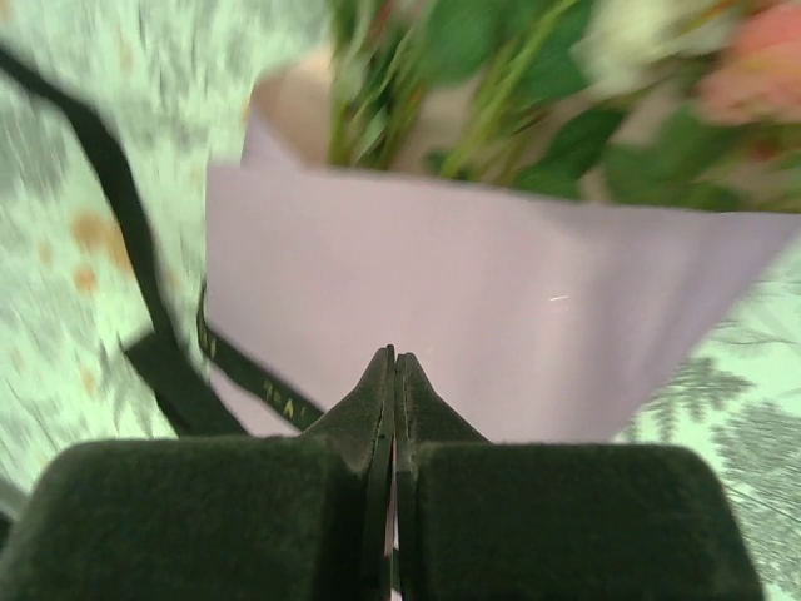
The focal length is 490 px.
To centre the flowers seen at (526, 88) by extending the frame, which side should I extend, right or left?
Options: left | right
right

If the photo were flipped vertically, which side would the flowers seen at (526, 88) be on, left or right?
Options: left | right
right

